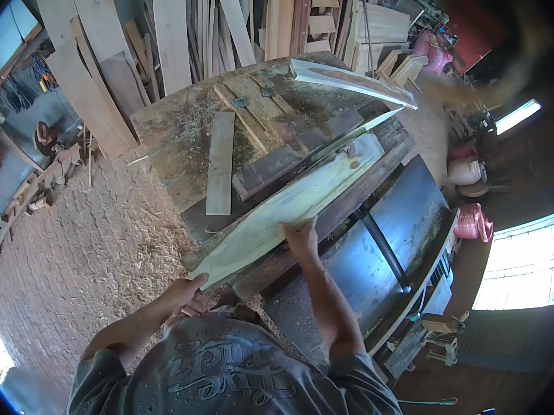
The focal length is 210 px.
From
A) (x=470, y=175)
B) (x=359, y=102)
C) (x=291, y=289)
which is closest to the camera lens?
(x=291, y=289)

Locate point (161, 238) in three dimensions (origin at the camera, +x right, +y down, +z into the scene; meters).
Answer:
(-0.766, 0.210, 1.260)

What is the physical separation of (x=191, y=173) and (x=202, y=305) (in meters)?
0.38

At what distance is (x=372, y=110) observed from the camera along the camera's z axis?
876mm

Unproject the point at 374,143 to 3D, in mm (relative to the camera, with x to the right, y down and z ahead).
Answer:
(387, -251, 758)

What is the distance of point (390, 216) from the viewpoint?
2.518ft

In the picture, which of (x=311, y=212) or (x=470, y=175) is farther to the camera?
(x=470, y=175)

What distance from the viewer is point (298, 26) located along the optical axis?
1408 mm

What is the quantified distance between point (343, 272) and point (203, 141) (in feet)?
2.01

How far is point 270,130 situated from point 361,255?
51.9 centimetres

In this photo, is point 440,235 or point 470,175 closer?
point 440,235

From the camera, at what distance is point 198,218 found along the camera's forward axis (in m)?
0.55

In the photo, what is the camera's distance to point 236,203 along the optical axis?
0.59 m

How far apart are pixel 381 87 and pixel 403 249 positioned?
857 millimetres

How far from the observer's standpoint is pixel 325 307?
1.470ft

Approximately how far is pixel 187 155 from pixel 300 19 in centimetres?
176.6

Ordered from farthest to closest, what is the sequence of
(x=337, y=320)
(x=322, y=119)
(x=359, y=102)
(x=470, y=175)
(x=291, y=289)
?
1. (x=470, y=175)
2. (x=359, y=102)
3. (x=322, y=119)
4. (x=291, y=289)
5. (x=337, y=320)

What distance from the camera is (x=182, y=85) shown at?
130.2 centimetres

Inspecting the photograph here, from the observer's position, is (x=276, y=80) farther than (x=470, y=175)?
No

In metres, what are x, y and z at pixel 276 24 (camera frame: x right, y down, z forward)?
(0.016, -1.590, 1.347)

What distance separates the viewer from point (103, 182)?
123.8 centimetres

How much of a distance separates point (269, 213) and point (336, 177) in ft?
0.85

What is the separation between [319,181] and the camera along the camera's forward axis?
2.110 feet
